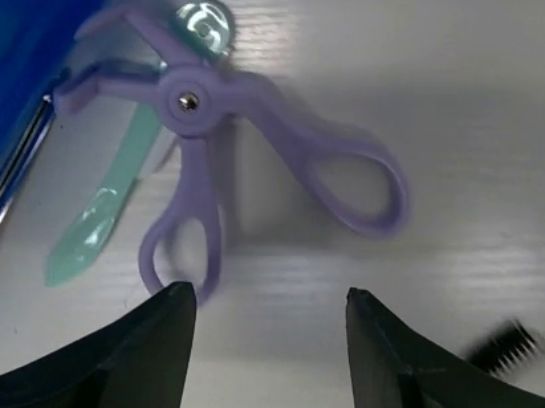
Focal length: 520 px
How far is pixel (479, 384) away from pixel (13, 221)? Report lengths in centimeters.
15.1 centimeters

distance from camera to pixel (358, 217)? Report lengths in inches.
6.3 inches

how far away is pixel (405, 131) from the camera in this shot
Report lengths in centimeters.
15.0 centimeters

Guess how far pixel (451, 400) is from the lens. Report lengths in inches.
2.6 inches

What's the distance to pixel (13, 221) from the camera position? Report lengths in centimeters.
17.1 centimeters

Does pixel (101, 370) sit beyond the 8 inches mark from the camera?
no

